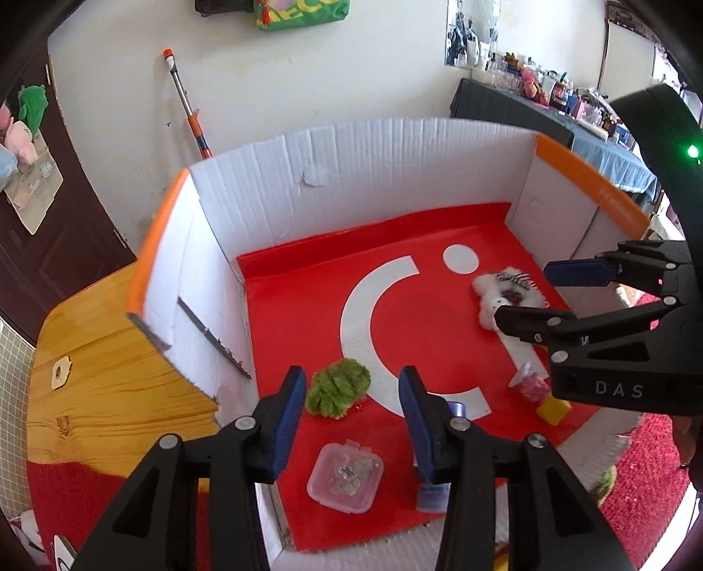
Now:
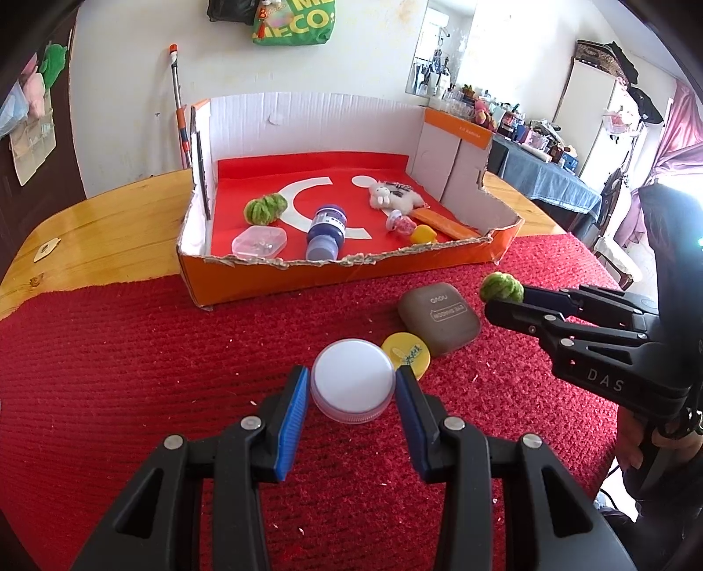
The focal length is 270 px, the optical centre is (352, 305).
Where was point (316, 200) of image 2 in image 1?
[402, 326]
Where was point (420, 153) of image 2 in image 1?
[526, 198]
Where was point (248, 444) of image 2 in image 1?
on the gripper
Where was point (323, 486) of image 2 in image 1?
out of view
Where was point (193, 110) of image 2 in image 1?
[136, 317]
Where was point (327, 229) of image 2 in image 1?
hidden
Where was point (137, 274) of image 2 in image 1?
hidden
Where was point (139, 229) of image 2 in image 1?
[157, 378]
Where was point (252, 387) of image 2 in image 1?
out of view
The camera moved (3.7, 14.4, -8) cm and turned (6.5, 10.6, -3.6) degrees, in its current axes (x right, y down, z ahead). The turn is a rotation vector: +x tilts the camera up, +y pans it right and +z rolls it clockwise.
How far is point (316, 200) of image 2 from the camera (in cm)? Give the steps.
Same point in image 1: (402, 326)
Lens distortion: small
Corrected for the turn = (402, 326) rotated by (-6.5, -10.6, 3.6) degrees = (349, 358)
Disparity in y = 358 - 200 = 158 px
Pixels from centre = 358 - 305 = 53 px
Depth = (focal length * move down - pixels from centre * move ahead) / disparity = (270 * 14.4 - 53 * (-8)) / 158 = (3888 - (-424)) / 158 = 4312 / 158 = 27.3 cm
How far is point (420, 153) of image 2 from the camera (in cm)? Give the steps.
Same point in image 1: (526, 198)
Lens distortion: too large to triangulate
Depth: about 32.3 cm
